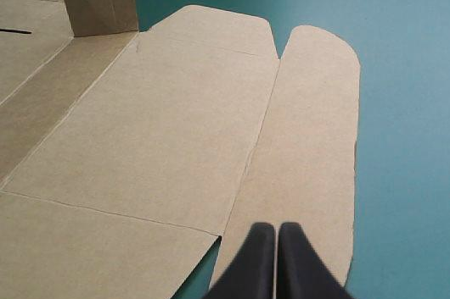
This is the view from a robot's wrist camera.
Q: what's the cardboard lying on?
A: the brown cardboard is lying on a teal surface.
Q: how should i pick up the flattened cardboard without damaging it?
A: grip it gently by an edge and lift slowly so the flaps don't bend or tear.
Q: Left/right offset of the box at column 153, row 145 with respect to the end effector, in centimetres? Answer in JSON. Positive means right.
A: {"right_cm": -11.3}
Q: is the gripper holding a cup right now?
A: no, it isn't
